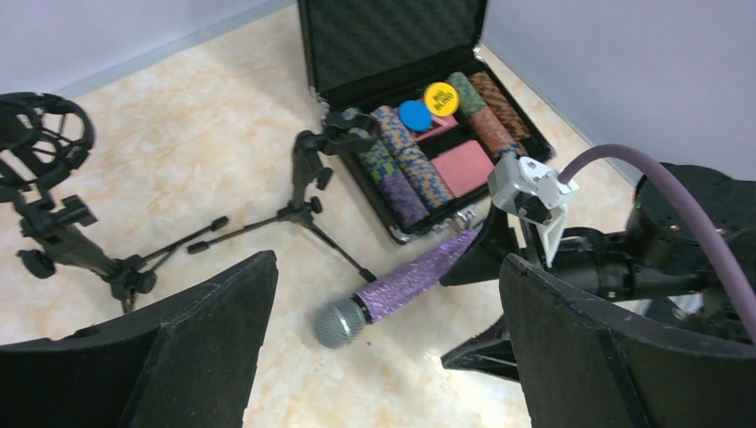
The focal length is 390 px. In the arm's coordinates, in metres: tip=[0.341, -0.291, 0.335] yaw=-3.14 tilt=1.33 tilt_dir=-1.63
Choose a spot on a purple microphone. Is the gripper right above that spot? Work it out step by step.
Purple microphone: pixel (406, 283)
Spot straight below the gripper: (319, 352)
Offset right in the image ≈ 0.091 m
Offset up in the image ≈ 0.074 m
Image right, in the arm's axes = (cos(yaw), sin(yaw)) = (cos(-3.14), sin(-3.14)) = (-1.000, -0.002)
Image up, in the arm's axes = (-sin(yaw), cos(yaw)) = (0.002, -1.000)
Move = offset right × image right + offset up × image up = 0.091 × (-1.000, -0.002) + 0.074 × (0.002, -1.000) = (-0.091, -0.074) m
New position = tip + move = (0.341, -0.291) + (-0.091, -0.074) = (0.250, -0.365) m
Distance to move = √((-0.091)² + (-0.074)²) = 0.117 m
Lined up (within 0.02 m)? 0.117 ≥ 0.02, so no
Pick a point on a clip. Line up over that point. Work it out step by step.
Clip: pixel (312, 169)
Spot straight below the gripper: (319, 352)
Offset right in the image ≈ -0.029 m
Offset up in the image ≈ 0.124 m
Image right, in the arm's axes = (cos(yaw), sin(yaw)) = (cos(-3.14), sin(-3.14)) = (-1.000, -0.002)
Image up, in the arm's axes = (-sin(yaw), cos(yaw)) = (0.002, -1.000)
Move = offset right × image right + offset up × image up = -0.029 × (-1.000, -0.002) + 0.124 × (0.002, -1.000) = (0.029, -0.124) m
New position = tip + move = (0.341, -0.291) + (0.029, -0.124) = (0.370, -0.415) m
Distance to move = √(0.029² + (-0.124)²) = 0.127 m
Lined up before moving (within 0.02 m)? 0.127 ≥ 0.02, so no
